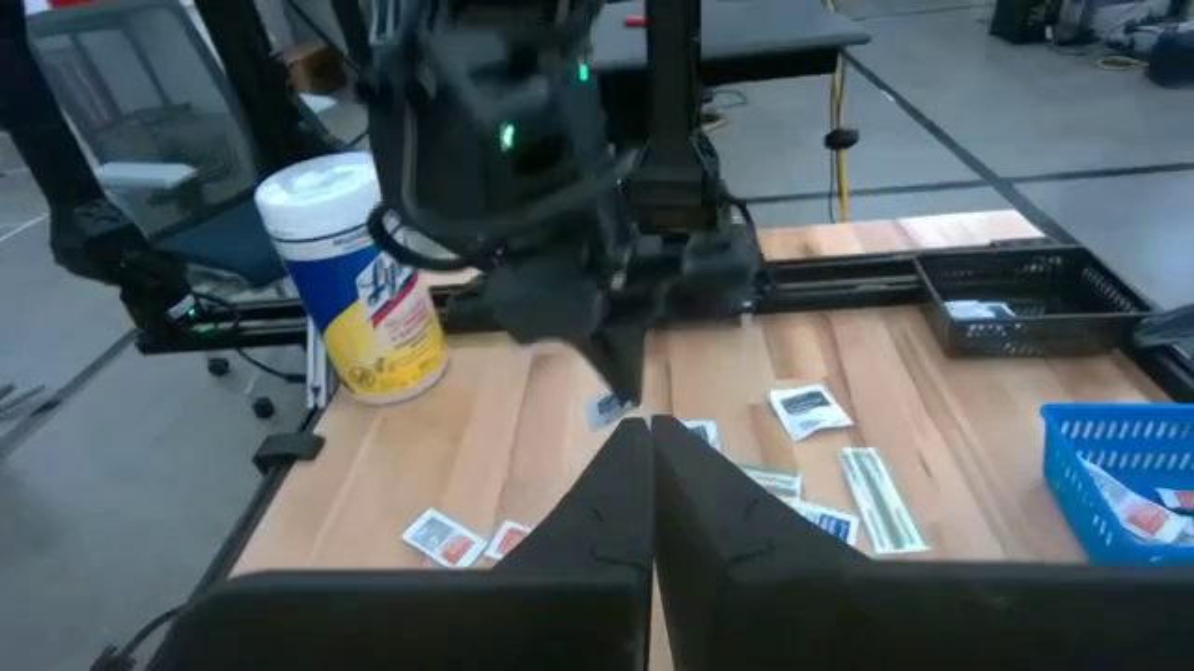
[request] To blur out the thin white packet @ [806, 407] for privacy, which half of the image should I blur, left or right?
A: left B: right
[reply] B
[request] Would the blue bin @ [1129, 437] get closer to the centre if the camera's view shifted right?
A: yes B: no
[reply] A
